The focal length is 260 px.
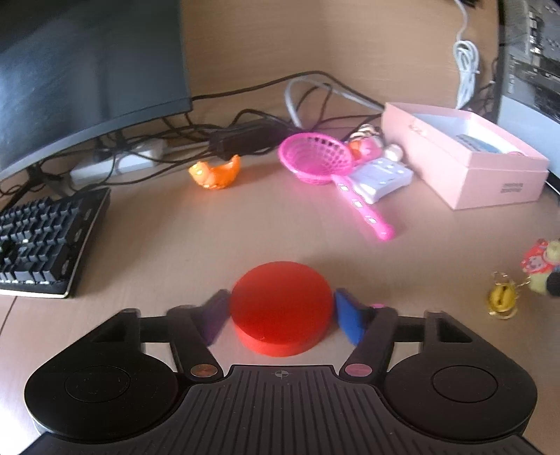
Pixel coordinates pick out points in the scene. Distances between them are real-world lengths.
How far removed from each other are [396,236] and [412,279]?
0.050 metres

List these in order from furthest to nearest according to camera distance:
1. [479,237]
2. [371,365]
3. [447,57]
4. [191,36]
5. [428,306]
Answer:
[447,57], [191,36], [479,237], [428,306], [371,365]

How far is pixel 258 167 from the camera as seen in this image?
1.084ft

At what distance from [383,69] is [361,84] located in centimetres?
5.3

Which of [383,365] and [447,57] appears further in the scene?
[447,57]

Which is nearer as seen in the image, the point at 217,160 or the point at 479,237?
the point at 479,237

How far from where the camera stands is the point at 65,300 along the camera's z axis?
0.172 meters

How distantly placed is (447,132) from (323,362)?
1.411 feet

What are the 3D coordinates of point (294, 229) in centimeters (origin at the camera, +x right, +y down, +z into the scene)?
(1.2, -0.3, 23.1)

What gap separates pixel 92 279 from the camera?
0.193 metres

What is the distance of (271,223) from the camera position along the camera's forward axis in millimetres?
239

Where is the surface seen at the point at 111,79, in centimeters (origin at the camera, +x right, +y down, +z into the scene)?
(-20.2, -18.2, 22.5)

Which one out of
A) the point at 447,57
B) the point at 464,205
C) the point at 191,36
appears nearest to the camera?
the point at 464,205

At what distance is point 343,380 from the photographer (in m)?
0.057

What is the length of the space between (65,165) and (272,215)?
1.395 feet

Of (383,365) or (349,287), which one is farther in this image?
(349,287)

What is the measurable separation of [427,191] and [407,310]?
0.558ft

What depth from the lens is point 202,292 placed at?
7.18 inches

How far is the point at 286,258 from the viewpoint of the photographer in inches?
8.06

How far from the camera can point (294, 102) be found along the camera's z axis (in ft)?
1.317

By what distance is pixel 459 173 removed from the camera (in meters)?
0.218

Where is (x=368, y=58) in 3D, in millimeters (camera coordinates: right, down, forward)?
(148, -295, 358)

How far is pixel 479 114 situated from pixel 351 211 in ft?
1.436
